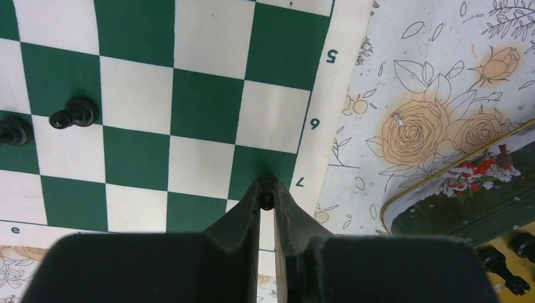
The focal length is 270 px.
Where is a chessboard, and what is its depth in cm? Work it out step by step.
Pixel: (212, 78)
Edges: (29, 124), (336, 124)
Size in pixels = 336 - 29 = 307 px
Real size ≈ 17.0 cm
Distance from the camera = focal length · real size / size in pixels = 270 · 17.0 / 307 = 15.0 cm
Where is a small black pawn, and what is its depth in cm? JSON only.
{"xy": [79, 115], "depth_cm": 13.9}
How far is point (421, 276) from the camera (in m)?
0.031
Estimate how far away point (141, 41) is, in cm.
13.5
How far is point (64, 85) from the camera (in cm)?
14.2
